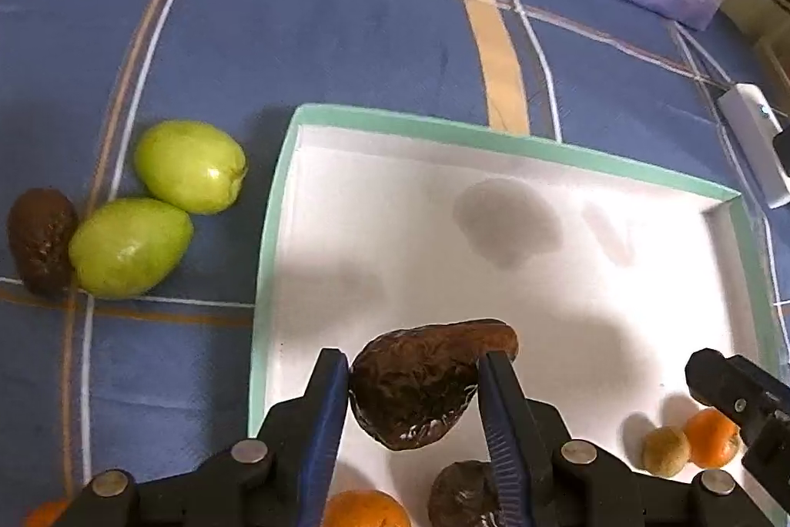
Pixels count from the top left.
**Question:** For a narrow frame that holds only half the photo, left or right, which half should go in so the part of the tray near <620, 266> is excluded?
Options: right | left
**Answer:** left

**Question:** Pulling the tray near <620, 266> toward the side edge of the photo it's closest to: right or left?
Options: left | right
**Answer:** right

